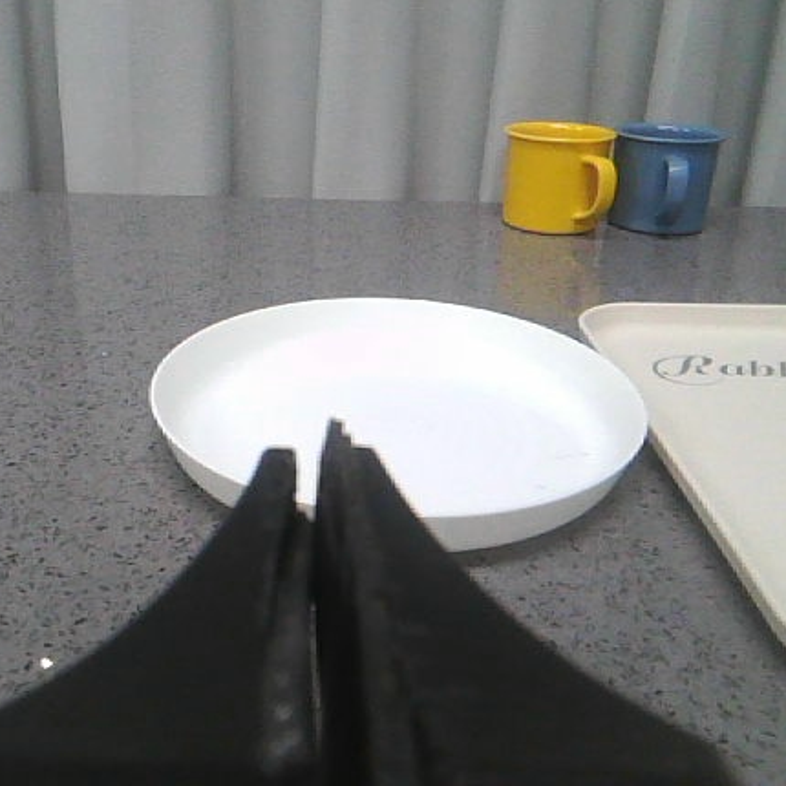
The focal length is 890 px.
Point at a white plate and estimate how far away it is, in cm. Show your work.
Position in the image: (501, 424)
Edge pixels: (158, 367), (628, 462)
Size in pixels = √((628 − 158)² + (462 − 367)²) = 480 px
Physical size ≈ 17.8 cm
Depth = focal length × physical size ÷ size in pixels = 890 × 17.8 ÷ 480 = 33.0 cm
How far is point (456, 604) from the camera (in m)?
0.076
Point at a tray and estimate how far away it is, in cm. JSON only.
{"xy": [774, 401], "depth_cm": 37.4}
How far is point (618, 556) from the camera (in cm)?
27.7
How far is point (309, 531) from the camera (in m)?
0.114
